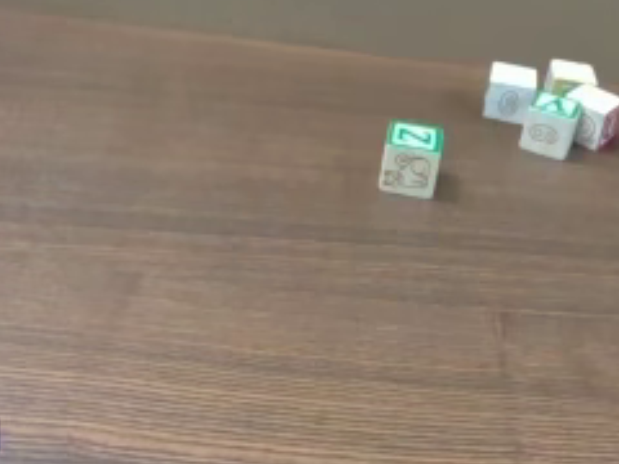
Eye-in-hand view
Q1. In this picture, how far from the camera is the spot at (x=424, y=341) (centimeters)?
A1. 36.5 centimeters.

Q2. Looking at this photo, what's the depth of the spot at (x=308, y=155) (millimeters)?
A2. 483 millimeters.

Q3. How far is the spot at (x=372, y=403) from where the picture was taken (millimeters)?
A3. 334 millimeters.

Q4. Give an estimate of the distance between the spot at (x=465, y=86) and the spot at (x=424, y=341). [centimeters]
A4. 26.9 centimeters.

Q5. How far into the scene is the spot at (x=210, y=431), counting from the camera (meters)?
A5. 0.318 meters.

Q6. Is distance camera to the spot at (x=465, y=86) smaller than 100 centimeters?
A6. Yes.

